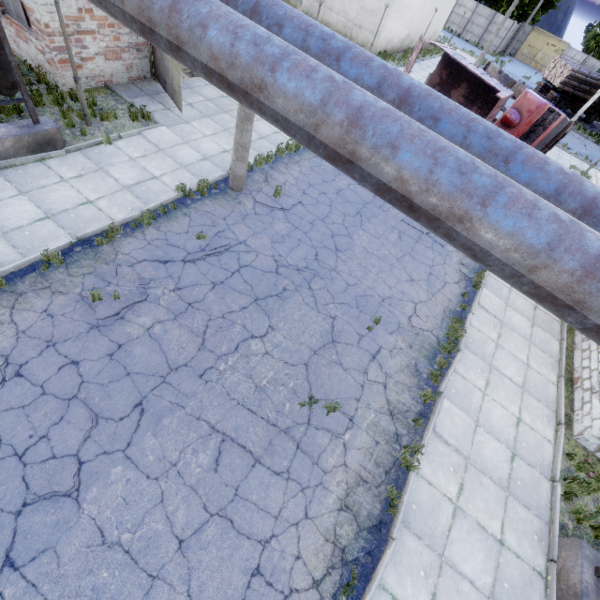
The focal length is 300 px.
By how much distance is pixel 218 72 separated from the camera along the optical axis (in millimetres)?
2547

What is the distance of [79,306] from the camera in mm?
6168

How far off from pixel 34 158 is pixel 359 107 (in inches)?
382

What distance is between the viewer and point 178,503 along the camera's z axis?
483 cm

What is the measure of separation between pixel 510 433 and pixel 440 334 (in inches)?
112

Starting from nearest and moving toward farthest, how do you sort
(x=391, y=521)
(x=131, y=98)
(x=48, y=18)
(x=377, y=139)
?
(x=377, y=139) < (x=391, y=521) < (x=48, y=18) < (x=131, y=98)

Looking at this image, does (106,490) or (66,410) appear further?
(66,410)

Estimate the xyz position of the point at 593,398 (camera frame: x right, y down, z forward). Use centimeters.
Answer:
(791, 266, 808)

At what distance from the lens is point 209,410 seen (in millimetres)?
5711

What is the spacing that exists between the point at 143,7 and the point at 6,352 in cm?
588

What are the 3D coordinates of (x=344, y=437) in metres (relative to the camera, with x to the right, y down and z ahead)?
(0.92, 2.83, 6.18)

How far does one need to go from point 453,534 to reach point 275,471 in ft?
11.9

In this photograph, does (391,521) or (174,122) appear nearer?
(391,521)

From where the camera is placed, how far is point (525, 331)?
977 centimetres

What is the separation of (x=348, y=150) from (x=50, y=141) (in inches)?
388

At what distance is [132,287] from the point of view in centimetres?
674

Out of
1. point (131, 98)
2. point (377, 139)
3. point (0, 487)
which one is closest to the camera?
point (377, 139)

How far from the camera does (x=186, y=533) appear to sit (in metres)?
4.65

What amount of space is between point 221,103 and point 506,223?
1398 cm

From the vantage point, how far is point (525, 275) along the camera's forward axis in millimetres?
2090

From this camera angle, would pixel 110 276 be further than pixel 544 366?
No

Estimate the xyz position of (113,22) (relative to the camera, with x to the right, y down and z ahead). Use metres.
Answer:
(-6.19, -9.25, 9.98)

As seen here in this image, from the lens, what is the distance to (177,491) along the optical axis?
16.1 ft
